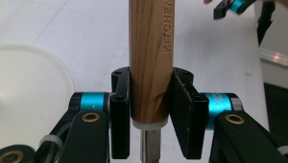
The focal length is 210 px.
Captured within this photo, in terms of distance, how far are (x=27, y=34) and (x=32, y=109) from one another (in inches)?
6.00

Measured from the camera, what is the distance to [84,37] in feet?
1.147

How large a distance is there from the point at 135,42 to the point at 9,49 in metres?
0.293

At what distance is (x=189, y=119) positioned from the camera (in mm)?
77

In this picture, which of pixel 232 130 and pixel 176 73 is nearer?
pixel 232 130

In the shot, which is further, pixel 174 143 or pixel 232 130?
pixel 174 143

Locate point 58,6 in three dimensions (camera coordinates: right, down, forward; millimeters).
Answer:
(-166, -145, 387)

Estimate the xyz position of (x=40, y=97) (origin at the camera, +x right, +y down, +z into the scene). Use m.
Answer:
(-0.136, 0.021, 0.266)

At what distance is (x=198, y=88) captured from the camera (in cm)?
32.0

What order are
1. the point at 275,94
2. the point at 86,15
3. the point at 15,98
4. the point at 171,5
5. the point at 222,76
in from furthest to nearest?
the point at 275,94 → the point at 86,15 → the point at 222,76 → the point at 15,98 → the point at 171,5

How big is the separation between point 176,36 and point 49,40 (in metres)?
0.222

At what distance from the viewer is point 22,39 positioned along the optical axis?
33.0 centimetres

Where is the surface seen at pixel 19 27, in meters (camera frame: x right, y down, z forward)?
(-0.216, -0.094, 0.344)

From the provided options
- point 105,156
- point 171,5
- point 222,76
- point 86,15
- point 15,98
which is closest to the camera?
point 105,156

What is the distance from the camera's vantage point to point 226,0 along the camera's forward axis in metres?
0.258

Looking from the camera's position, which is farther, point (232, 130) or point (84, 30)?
point (84, 30)

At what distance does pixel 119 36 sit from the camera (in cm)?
36.1

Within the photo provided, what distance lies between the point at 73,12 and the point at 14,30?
0.107 m

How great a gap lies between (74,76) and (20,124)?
0.316 ft

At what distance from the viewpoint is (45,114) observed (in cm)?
25.4

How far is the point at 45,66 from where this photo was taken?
29.4cm

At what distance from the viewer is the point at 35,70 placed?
0.288 metres

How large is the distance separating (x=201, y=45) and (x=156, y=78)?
0.994 ft
